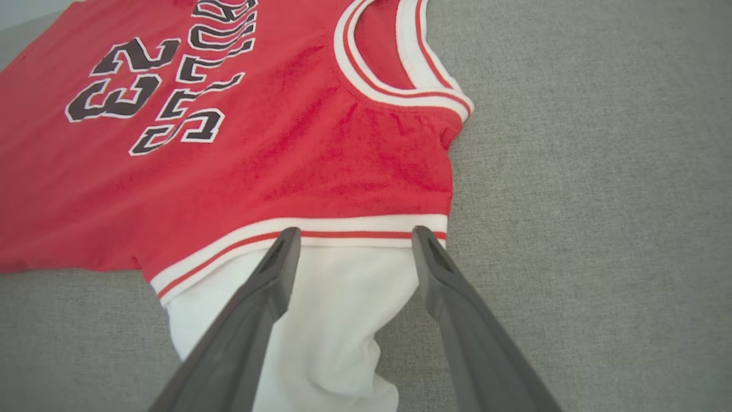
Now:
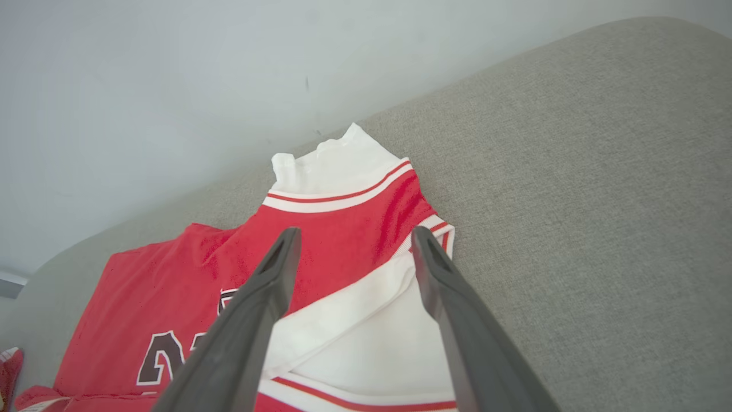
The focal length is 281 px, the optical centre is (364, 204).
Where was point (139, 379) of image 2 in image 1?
[94, 71]
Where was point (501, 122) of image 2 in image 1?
out of view
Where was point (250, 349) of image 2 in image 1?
on the gripper
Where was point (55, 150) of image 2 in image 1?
out of view
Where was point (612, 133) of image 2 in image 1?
out of view
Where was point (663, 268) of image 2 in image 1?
[598, 16]
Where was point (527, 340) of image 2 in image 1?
[482, 40]
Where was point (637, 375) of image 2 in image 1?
[563, 65]
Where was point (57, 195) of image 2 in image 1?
out of view
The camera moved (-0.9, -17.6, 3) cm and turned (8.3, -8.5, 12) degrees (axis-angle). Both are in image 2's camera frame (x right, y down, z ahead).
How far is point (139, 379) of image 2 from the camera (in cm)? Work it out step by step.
Match in image 1: (94, 71)
Lens distortion: too large to triangulate
Depth by eye ≈ 22.9 cm
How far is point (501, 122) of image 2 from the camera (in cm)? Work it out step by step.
Match in image 1: out of view, so can't triangulate
Depth by eye ≈ 25.1 cm
